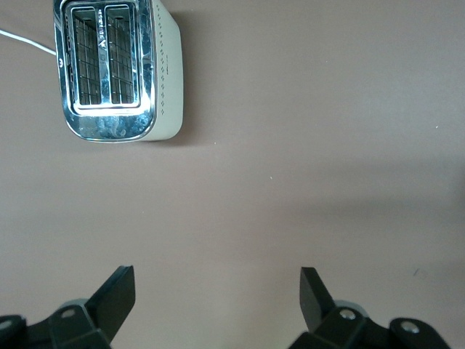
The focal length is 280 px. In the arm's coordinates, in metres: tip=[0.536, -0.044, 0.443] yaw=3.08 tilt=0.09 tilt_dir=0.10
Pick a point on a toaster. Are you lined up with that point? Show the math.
Toaster: at (120, 52)
Where the gripper would land: (249, 185)
Error right in the image: about -0.201 m
Error up in the image: about 0.239 m
Image right, in the arm's axes = (cos(yaw), sin(yaw)) = (cos(3.08), sin(3.08)) = (-0.998, 0.062)
Image up, in the arm's axes = (-sin(yaw), cos(yaw)) = (-0.062, -0.998)
Move = error right * image right + error up * image up = -0.201 * (-0.998, 0.062) + 0.239 * (-0.062, -0.998) = (0.186, -0.251) m
Target = tip + move = (0.536, -0.044) + (0.186, -0.251) = (0.722, -0.295) m
Distance to move = sqrt(0.186^2 + (-0.251)^2) = 0.312 m
Lined up (within 0.02 m)? 0.312 >= 0.02, so no
